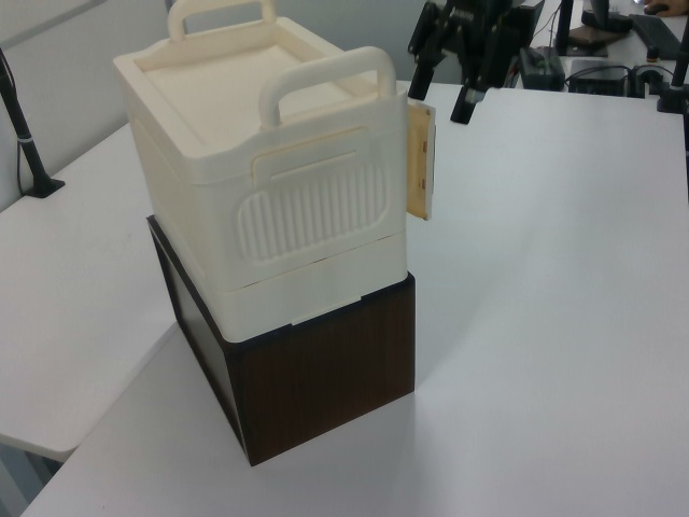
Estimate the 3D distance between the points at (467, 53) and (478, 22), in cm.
3.2
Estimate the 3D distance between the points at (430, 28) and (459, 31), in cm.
7.8
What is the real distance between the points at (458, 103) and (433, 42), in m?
0.085
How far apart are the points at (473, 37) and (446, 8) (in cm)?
6.5
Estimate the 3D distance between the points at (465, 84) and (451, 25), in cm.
7.5
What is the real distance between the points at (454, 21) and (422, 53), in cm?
5.7
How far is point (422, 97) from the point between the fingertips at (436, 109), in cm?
4.3
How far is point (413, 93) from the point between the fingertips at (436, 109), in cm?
4.3
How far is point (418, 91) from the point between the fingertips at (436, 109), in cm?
4.3
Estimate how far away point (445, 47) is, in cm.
71.4
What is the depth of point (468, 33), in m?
0.681
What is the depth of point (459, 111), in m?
0.692
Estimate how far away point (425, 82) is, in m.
0.765
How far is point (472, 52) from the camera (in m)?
0.688
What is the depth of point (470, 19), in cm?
68.0
